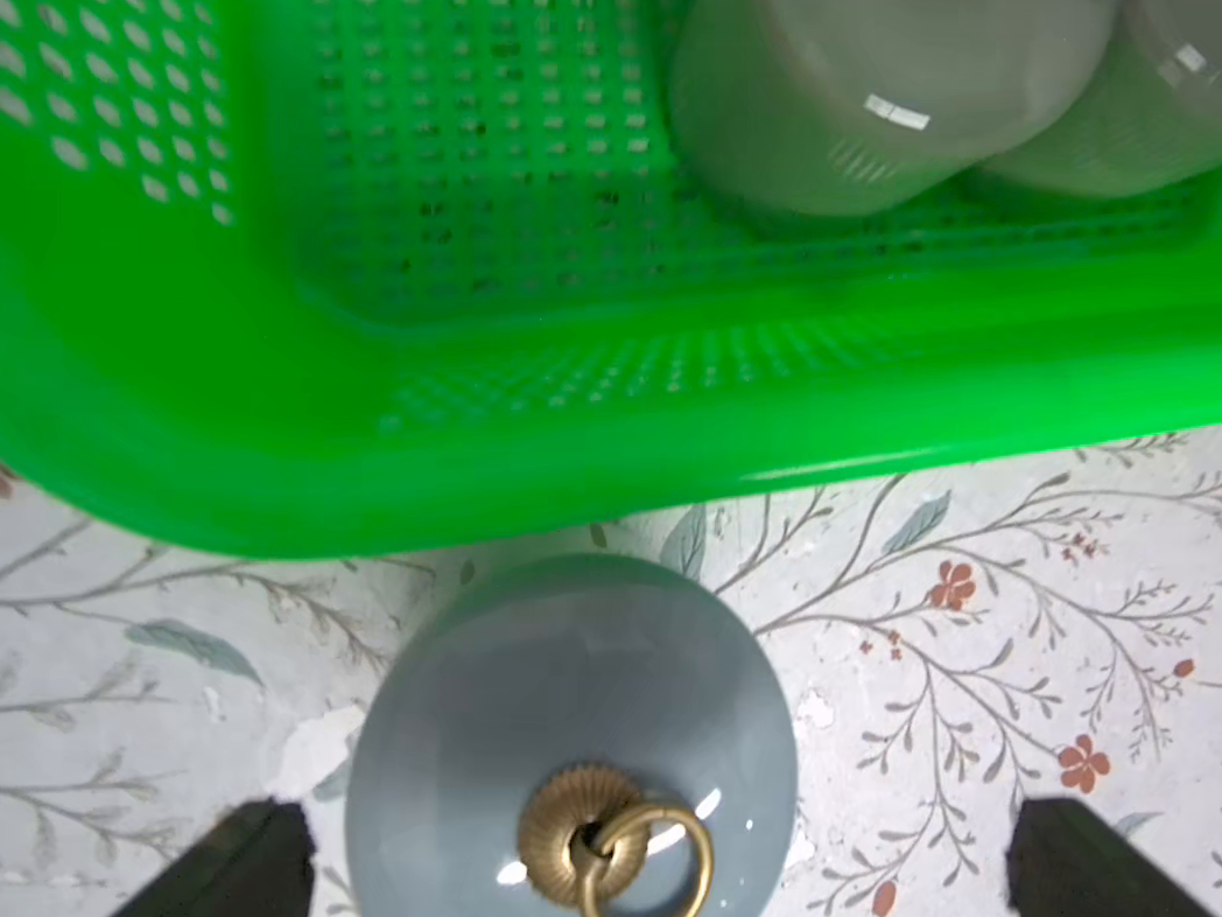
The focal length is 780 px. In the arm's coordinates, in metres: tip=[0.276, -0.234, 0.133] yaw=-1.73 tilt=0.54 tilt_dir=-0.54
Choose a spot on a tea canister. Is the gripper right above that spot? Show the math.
Tea canister: at (573, 797)
Spot straight below the gripper: (634, 730)
Offset right in the picture ≈ -0.011 m
Offset up in the picture ≈ -0.008 m
Picture right, in the arm's axes = (cos(yaw), sin(yaw)) = (cos(-1.73), sin(-1.73)) = (-0.159, -0.987)
Picture up, in the arm's axes = (-sin(yaw), cos(yaw)) = (0.987, -0.159)
Move = offset right · picture right + offset up · picture up = -0.011 · (-0.159, -0.987) + (-0.008) · (0.987, -0.159) = (-0.006, 0.012) m
New position = tip + move = (0.276, -0.234) + (-0.006, 0.012) = (0.270, -0.222) m
Distance to move = √((-0.006)² + 0.012²) = 0.013 m
Lined up (within 0.02 m)? 0.013 < 0.02, so yes
